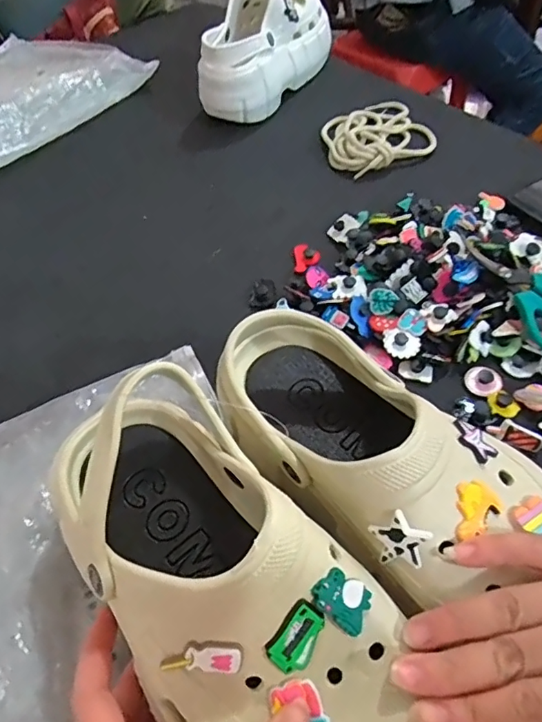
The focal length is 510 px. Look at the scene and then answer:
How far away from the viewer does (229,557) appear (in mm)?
273

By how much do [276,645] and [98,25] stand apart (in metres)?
1.479

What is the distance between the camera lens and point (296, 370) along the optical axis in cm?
34.3

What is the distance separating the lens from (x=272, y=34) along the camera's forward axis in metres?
0.631

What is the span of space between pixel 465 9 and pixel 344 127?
2.978ft

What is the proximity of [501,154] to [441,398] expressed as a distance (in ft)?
1.205

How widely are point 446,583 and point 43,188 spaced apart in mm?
585

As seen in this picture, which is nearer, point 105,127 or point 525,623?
point 525,623

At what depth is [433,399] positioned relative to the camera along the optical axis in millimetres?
395

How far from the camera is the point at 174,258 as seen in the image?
0.528 m

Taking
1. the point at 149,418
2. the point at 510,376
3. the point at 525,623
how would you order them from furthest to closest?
the point at 510,376
the point at 149,418
the point at 525,623

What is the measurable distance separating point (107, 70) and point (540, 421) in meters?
0.717

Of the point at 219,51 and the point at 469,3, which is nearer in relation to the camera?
the point at 219,51

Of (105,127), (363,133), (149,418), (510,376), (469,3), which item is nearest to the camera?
(149,418)

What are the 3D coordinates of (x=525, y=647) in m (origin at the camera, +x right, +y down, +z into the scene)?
(0.103, 0.116, 0.206)

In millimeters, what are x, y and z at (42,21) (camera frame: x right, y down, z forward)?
(-548, -814, 1218)

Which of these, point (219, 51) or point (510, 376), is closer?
point (510, 376)

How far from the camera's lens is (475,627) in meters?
0.217

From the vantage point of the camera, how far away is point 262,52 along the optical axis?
0.620 meters

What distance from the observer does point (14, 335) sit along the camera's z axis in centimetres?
46.4

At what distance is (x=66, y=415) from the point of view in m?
0.402

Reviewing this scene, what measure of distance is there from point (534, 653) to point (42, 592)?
271 millimetres

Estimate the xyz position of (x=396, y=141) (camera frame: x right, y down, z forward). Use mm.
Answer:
(147, -257, 594)
